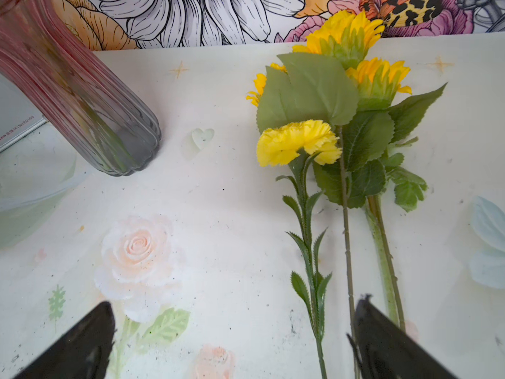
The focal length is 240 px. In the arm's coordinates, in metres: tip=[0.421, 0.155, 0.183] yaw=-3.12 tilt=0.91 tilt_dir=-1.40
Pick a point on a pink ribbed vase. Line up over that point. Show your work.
Pink ribbed vase: at (7, 25)
Where the gripper would land: (264, 300)
Gap right in the image ≈ -0.153 m
Gap up in the image ≈ 0.158 m
Image right, in the arm's axes = (cos(yaw), sin(yaw)) = (cos(-3.12), sin(-3.12)) = (-1.000, -0.022)
Image up, in the arm's axes = (-sin(yaw), cos(yaw)) = (0.022, -1.000)
Move = gap right × image right + gap up × image up = -0.153 × (-1.000, -0.022) + 0.158 × (0.022, -1.000) = (0.156, -0.155) m
New position = tip + move = (0.421, 0.155) + (0.156, -0.155) = (0.577, 0.000) m
Length of the move = √(0.156² + (-0.155)²) = 0.220 m
Lined up before moving (within 0.02 m)? 0.220 ≥ 0.02, so no
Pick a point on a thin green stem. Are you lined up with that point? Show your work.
Thin green stem: at (393, 300)
Where the gripper would land: (264, 300)
Gap right in the image ≈ 0.125 m
Gap up in the image ≈ 0.002 m
Image right, in the arm's axes = (cos(yaw), sin(yaw)) = (cos(-3.12), sin(-3.12)) = (-1.000, -0.022)
Image up, in the arm's axes = (-sin(yaw), cos(yaw)) = (0.022, -1.000)
Move = gap right × image right + gap up × image up = 0.125 × (-1.000, -0.022) + 0.002 × (0.022, -1.000) = (-0.125, -0.005) m
New position = tip + move = (0.421, 0.155) + (-0.125, -0.005) = (0.296, 0.150) m
Length of the move = √((-0.125)² + (-0.005)²) = 0.125 m
Lined up (within 0.02 m)? 0.125 ≥ 0.02, so no
